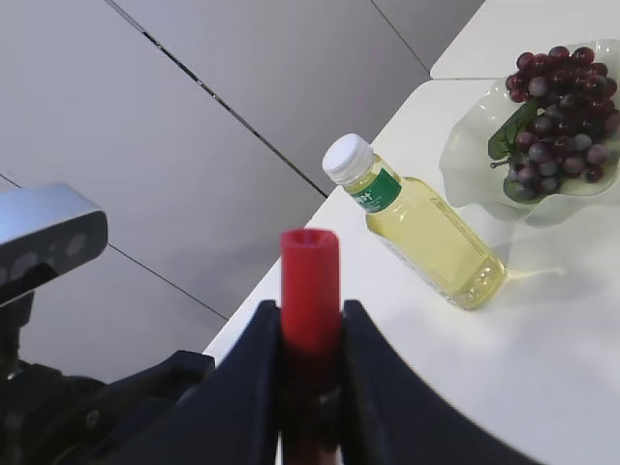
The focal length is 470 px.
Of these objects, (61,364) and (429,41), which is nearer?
(61,364)

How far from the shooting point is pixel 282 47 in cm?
107.4

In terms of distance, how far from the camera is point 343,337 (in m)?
0.099

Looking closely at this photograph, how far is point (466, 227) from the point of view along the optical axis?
0.432 m

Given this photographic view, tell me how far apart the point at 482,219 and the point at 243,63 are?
0.712 meters

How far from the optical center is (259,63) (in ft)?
3.484

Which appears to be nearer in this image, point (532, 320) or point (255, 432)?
point (255, 432)

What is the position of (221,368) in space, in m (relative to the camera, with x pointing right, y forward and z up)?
(-0.016, 0.086, -0.028)

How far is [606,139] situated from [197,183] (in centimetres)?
83.3

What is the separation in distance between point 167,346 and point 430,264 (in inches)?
37.03

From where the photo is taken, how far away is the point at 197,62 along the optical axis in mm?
1011

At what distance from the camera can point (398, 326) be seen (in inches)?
20.08

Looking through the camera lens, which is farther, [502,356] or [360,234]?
[360,234]

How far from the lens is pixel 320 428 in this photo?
10.3cm

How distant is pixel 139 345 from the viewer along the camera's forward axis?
116.1 centimetres

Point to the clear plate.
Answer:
[465,144]

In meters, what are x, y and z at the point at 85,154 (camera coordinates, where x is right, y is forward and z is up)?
(-0.467, 0.989, 0.122)

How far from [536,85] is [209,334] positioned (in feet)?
3.263
